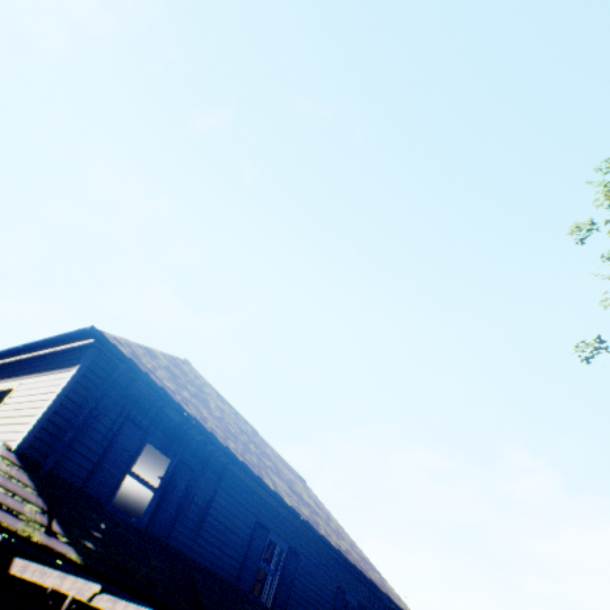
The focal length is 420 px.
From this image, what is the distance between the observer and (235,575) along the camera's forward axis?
1023cm

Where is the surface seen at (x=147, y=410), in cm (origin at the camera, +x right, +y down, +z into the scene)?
(-344, 230, 898)

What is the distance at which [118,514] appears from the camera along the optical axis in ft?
26.2

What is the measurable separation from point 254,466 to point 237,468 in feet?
3.74

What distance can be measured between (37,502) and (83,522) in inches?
37.8

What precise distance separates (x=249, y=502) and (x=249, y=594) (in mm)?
2154

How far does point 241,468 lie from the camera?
10.6 m

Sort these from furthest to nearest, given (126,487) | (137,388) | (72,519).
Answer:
(126,487)
(137,388)
(72,519)

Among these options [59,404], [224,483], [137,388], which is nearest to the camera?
[59,404]

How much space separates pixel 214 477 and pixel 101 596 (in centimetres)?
520

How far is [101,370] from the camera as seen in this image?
826cm

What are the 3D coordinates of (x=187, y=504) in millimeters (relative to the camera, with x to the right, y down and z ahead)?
(-2714, 4550, 9402)

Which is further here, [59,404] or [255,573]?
[255,573]

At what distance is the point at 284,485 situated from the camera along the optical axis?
1401cm

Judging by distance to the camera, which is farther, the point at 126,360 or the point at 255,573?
the point at 255,573

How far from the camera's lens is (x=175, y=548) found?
8925mm

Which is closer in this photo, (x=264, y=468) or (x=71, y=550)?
(x=71, y=550)

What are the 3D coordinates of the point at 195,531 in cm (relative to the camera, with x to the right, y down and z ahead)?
(-255, 521, 944)

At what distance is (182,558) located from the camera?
8.93 metres

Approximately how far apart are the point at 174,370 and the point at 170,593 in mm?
5970

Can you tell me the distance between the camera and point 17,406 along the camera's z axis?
800cm

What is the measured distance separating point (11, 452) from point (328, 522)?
1331 centimetres

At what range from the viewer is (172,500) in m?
9.06
